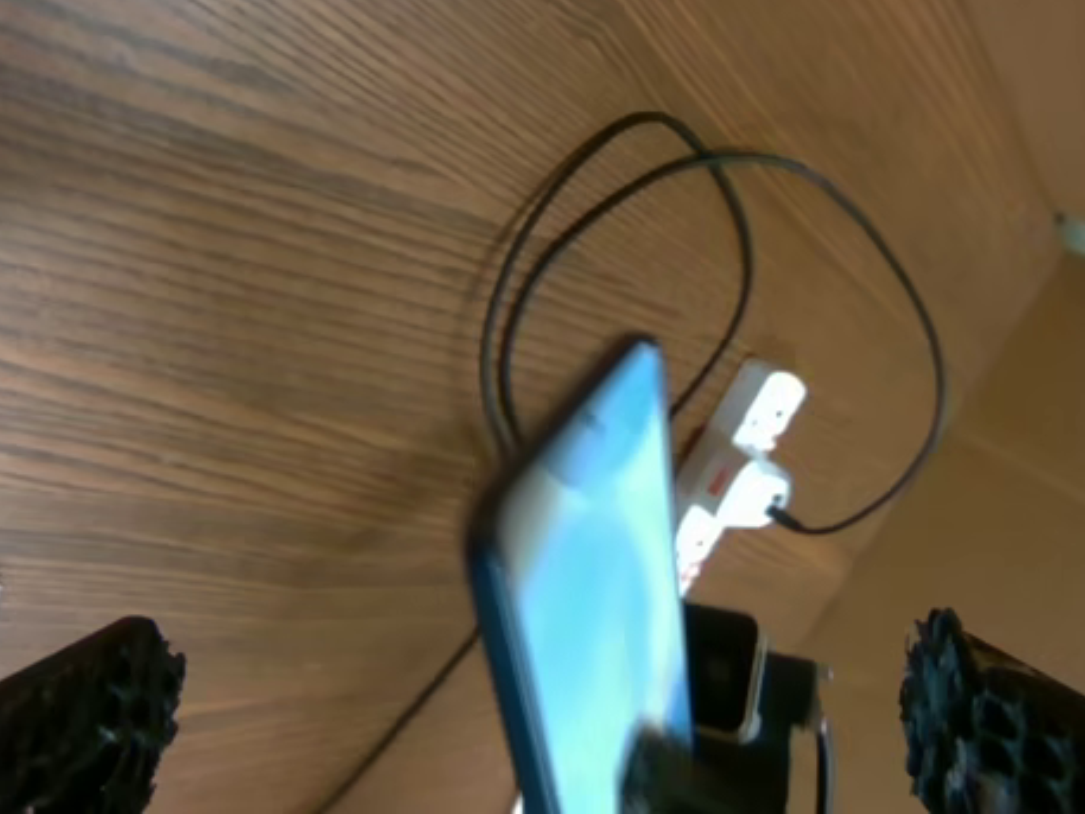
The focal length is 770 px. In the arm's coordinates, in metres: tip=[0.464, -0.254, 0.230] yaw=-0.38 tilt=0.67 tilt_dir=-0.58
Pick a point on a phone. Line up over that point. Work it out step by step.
Phone: at (573, 532)
Going straight down, the gripper lands at: (112, 172)
Gap right in the picture ≈ 0.029 m
Gap up in the picture ≈ -0.018 m
Picture right, in the arm's axes = (cos(yaw), sin(yaw)) = (cos(-0.38), sin(-0.38)) = (0.929, -0.371)
Picture up, in the arm's axes = (-sin(yaw), cos(yaw)) = (0.371, 0.929)
Move = gap right × picture right + gap up × picture up = 0.029 × (0.929, -0.371) + (-0.018) × (0.371, 0.929) = (0.020, -0.027) m
Goal = tip + move = (0.464, -0.254) + (0.020, -0.027) = (0.484, -0.281) m
Distance to move = √(0.020² + (-0.027)²) = 0.034 m
Lined up already (within 0.02 m)? 0.034 ≥ 0.02, so no
